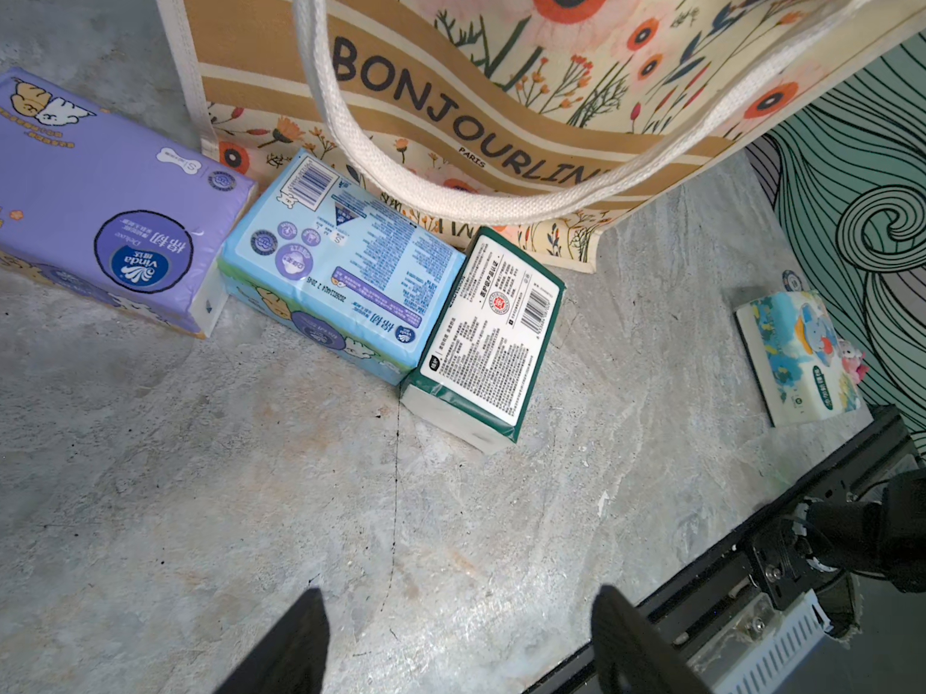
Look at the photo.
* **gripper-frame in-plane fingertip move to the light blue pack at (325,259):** 0.09 m to the left, then 0.03 m up.
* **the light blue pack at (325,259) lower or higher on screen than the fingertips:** Higher.
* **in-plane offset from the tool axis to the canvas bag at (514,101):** 0.03 m to the right, then 0.11 m up.
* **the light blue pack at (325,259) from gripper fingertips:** 0.22 m.
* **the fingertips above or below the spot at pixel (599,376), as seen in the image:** Below.
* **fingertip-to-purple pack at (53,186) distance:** 0.29 m.
